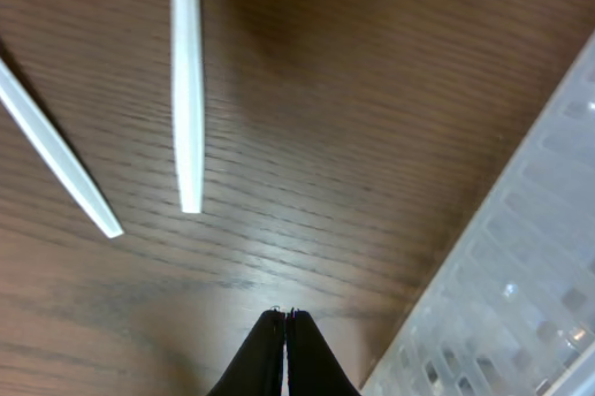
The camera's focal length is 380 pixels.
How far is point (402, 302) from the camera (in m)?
0.197
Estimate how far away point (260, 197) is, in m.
0.169
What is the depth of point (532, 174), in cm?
16.2
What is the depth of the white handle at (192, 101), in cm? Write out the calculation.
Physical span ≈ 1.2 cm
Edge pixels: (173, 101), (203, 101)
Apparent span = 203 - 173 = 30 px
Depth = focal length · physical span / apparent span = 380 · 1.2 / 30 = 15.2 cm
